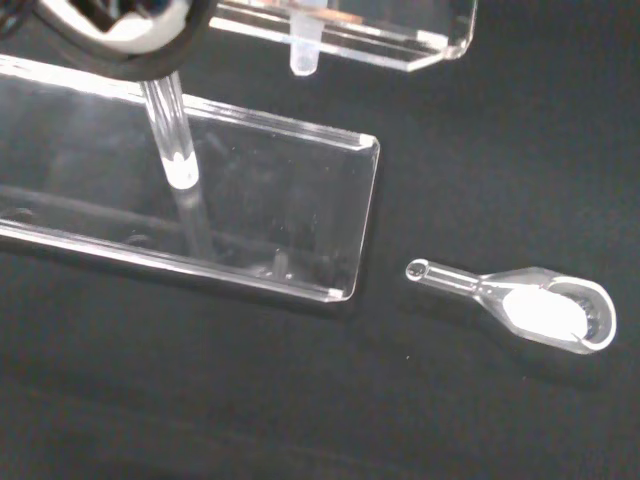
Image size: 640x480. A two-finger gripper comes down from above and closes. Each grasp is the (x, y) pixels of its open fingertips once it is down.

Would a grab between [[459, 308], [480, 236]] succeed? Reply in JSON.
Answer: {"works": false, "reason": "slips"}

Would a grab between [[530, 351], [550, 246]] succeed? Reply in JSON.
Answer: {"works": true}

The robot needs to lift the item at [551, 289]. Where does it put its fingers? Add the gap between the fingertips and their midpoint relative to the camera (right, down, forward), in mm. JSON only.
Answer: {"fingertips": [[532, 337], [550, 260]], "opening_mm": 44, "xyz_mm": [114, 29, 319]}

